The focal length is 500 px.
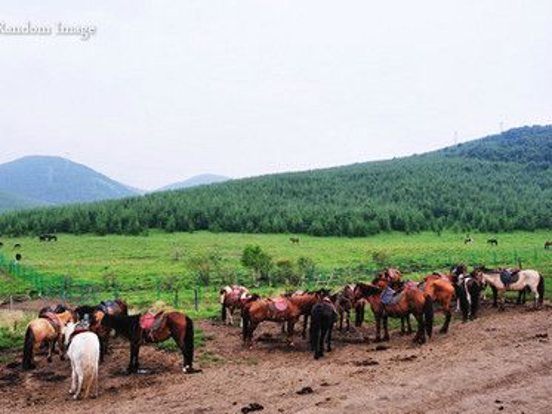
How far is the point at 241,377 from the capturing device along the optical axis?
35.2ft

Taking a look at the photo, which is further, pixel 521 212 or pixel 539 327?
pixel 521 212

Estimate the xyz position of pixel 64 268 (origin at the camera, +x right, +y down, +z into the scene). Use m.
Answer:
(-16.43, 4.79, 38.19)

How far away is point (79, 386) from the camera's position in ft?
31.6

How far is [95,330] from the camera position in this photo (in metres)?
12.1

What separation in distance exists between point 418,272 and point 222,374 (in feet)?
78.8

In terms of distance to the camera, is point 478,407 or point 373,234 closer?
point 478,407

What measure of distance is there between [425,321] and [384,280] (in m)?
3.30

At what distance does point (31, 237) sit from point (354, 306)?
210 ft

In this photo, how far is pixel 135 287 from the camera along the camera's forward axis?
28.4 meters

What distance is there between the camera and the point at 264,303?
46.1 feet

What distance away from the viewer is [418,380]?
990 cm

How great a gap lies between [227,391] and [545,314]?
36.5ft

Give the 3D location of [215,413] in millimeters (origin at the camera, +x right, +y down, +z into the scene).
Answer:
(-1055, 3588, 8550)

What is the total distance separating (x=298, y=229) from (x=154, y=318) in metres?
62.9

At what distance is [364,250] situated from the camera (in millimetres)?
52019

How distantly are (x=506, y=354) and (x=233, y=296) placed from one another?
26.6 feet

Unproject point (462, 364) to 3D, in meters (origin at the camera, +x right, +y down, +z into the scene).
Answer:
(4.03, 3.42, 10.94)

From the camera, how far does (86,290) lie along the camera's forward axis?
26.2 m

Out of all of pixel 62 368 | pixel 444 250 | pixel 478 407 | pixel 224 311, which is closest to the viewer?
pixel 478 407

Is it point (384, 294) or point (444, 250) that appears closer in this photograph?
point (384, 294)

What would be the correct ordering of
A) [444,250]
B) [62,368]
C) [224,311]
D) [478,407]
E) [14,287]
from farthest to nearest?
[444,250] > [14,287] > [224,311] > [62,368] > [478,407]

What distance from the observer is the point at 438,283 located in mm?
15396
